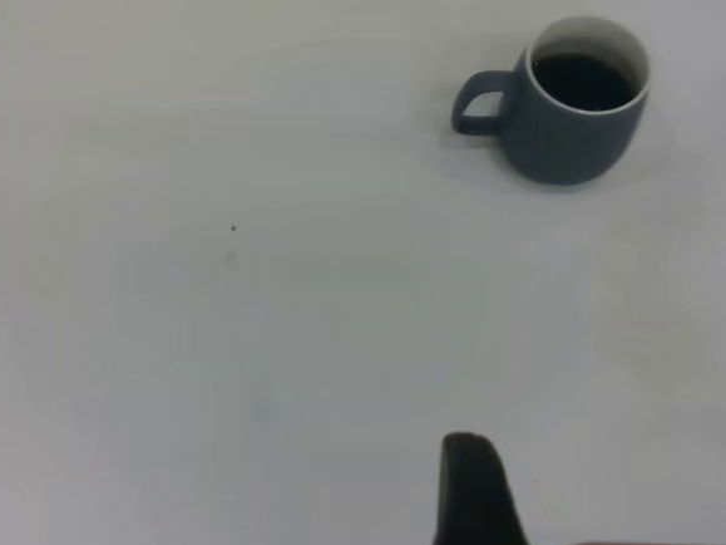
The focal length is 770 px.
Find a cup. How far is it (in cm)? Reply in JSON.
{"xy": [559, 128], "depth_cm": 49.5}
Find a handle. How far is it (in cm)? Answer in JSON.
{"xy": [484, 82], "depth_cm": 51.4}
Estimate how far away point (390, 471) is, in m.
0.489
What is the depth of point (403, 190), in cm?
56.6
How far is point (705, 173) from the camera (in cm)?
56.2
